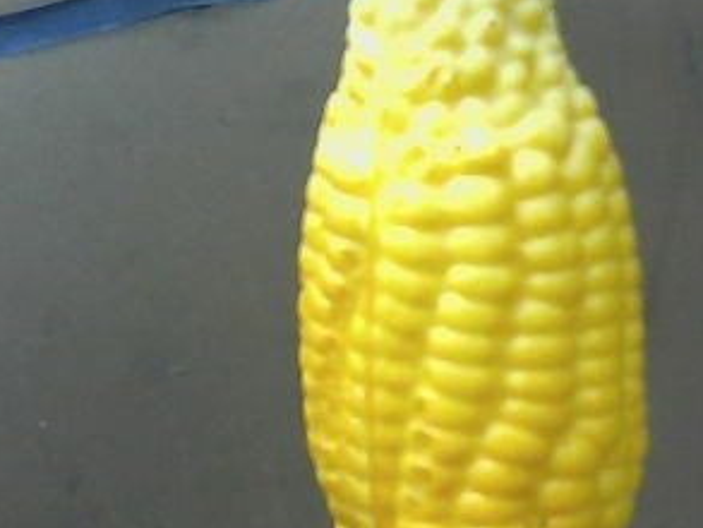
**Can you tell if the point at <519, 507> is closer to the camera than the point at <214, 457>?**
Yes.

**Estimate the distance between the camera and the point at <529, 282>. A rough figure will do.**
13 cm.

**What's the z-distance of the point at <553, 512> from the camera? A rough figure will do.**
13 cm.

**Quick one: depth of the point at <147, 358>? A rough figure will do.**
28 cm.

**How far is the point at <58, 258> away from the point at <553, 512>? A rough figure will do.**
17 cm.

